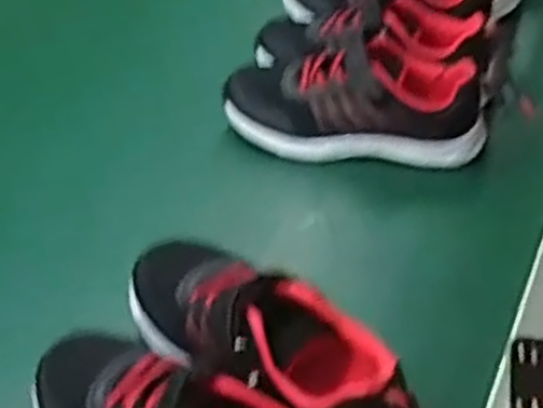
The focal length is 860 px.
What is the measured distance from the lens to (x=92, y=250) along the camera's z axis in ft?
2.794

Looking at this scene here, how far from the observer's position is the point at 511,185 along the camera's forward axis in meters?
0.745

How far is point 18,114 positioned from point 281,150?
33.2cm

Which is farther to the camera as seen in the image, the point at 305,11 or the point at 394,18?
the point at 305,11

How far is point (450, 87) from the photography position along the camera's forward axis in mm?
734

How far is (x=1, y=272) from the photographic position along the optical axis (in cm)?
82.9

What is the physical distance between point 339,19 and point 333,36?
0.062 feet

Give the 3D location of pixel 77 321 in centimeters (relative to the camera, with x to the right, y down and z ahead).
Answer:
(-17.6, 10.6, 81.5)

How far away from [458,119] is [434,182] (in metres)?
0.071

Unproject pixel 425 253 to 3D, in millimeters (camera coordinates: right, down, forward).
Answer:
(135, 43, 749)

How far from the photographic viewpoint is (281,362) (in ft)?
1.829

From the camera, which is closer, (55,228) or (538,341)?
(538,341)

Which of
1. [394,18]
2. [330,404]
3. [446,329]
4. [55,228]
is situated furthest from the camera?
[55,228]

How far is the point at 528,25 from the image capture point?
97.9cm

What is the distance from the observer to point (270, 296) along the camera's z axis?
22.26 inches

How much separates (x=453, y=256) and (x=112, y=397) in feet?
1.092

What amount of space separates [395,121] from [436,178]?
0.237ft

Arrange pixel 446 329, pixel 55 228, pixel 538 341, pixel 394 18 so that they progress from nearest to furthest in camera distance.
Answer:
1. pixel 538 341
2. pixel 446 329
3. pixel 394 18
4. pixel 55 228

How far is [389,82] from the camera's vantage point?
73.3cm

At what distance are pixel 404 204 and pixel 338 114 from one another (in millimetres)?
104

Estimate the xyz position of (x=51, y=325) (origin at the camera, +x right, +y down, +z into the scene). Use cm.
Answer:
(-19.8, 10.9, 81.3)

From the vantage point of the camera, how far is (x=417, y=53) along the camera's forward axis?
0.773 meters

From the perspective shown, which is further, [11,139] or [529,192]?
[11,139]
